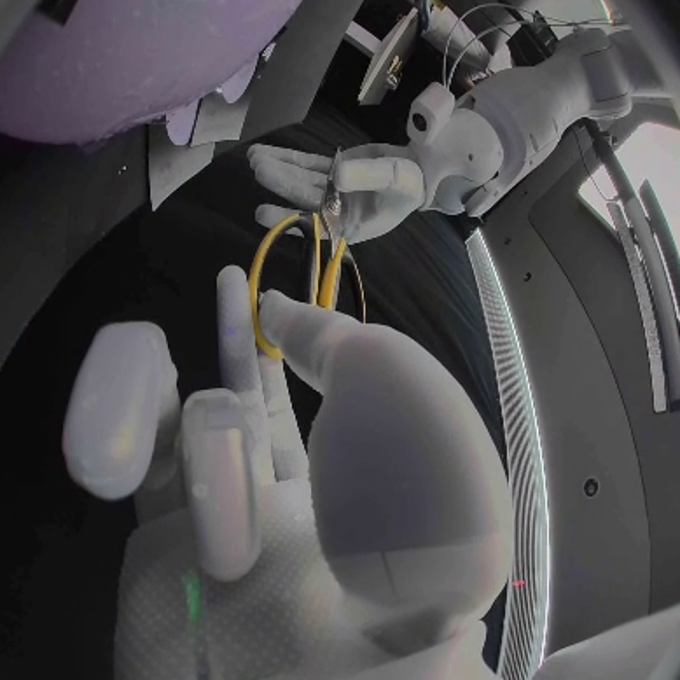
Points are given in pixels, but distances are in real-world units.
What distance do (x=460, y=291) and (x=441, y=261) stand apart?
232 millimetres

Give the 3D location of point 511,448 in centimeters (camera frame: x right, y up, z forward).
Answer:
(105.1, -49.2, 115.9)

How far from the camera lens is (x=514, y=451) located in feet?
3.710

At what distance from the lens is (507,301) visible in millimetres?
1668

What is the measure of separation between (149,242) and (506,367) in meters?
1.985

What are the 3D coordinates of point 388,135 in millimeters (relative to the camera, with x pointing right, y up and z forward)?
(547, 1750, 2178)

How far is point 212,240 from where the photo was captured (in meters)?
0.644

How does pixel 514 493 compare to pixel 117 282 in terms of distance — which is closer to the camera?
pixel 117 282

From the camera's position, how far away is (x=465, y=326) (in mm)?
1473

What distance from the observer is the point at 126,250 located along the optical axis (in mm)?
467

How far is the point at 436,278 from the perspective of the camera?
1464 mm

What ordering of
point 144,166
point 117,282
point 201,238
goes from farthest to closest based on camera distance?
1. point 201,238
2. point 117,282
3. point 144,166

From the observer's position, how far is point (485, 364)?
1453mm

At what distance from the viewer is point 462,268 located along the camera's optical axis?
6.431 ft

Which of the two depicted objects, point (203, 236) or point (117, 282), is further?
point (203, 236)

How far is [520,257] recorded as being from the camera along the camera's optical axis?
67.19 inches

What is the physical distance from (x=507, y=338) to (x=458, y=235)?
134.2 centimetres

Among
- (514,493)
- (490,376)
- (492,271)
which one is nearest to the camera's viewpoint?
(514,493)

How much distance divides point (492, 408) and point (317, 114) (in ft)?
7.297

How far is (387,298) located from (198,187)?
0.840m

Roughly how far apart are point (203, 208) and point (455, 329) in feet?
4.470

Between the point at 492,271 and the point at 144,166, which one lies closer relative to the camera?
the point at 144,166

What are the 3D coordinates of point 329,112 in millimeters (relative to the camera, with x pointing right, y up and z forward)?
(-61, 1757, 1905)
